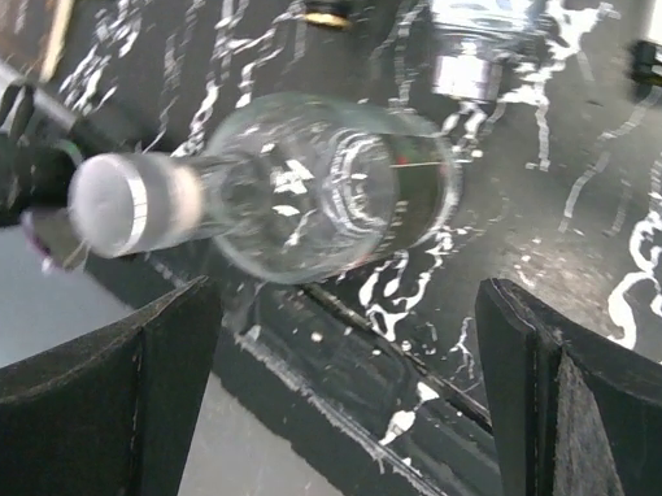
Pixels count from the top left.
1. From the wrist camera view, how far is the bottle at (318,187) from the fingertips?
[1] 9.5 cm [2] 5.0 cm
1
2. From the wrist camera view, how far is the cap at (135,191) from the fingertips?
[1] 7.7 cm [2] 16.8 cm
1
